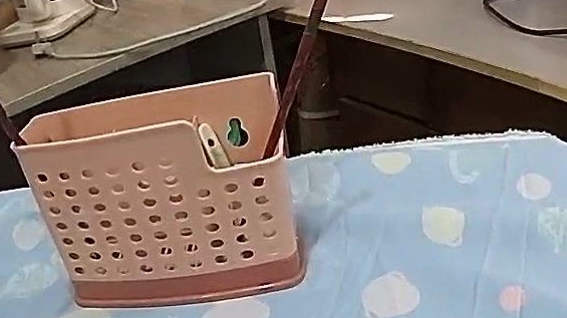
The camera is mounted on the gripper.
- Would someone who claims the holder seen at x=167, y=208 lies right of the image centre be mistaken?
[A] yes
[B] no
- A
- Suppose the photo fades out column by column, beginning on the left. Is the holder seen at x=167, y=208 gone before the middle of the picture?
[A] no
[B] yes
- B
